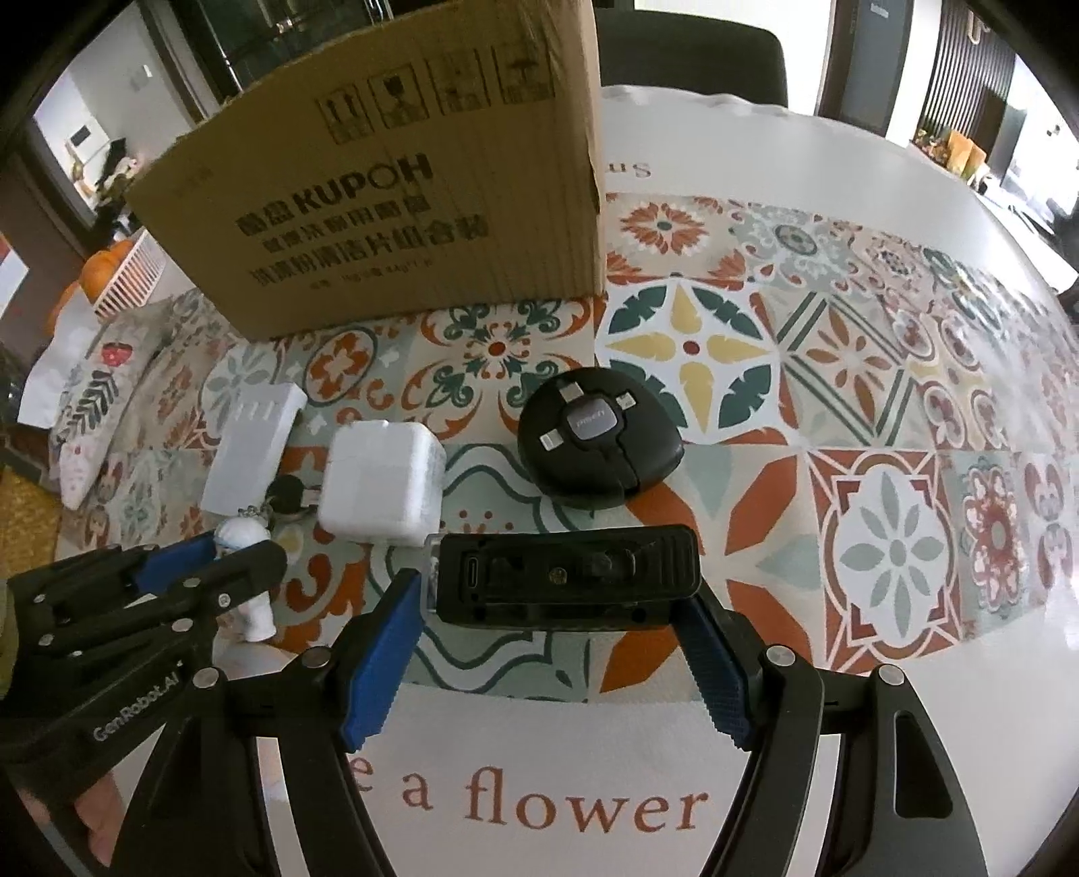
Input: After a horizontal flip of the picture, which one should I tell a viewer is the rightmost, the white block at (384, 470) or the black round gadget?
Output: the white block
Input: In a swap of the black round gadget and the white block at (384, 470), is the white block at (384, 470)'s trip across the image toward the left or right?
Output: right
